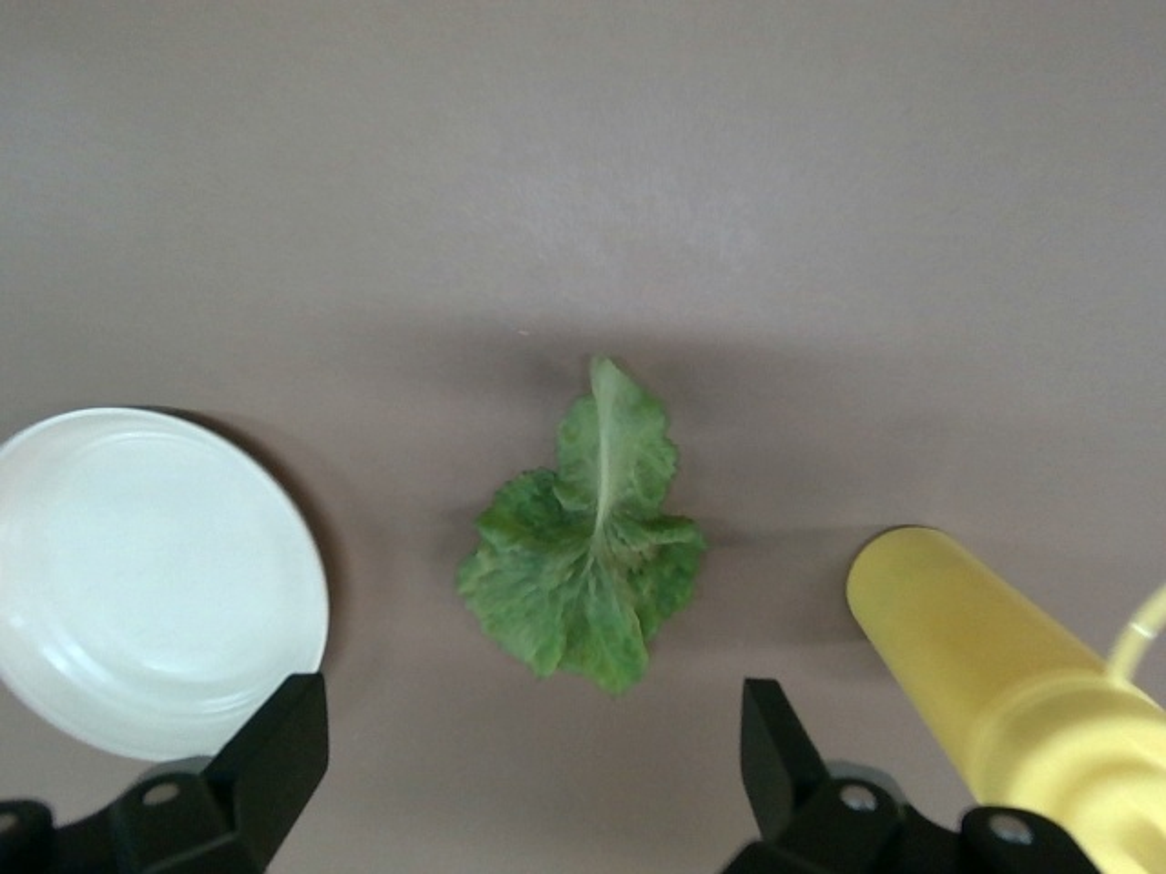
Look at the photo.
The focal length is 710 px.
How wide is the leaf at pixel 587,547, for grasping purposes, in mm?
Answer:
111
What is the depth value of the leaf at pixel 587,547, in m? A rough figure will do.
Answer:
0.36
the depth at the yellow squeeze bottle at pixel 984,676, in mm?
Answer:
242
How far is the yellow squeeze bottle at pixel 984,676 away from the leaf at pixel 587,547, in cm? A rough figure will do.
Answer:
18
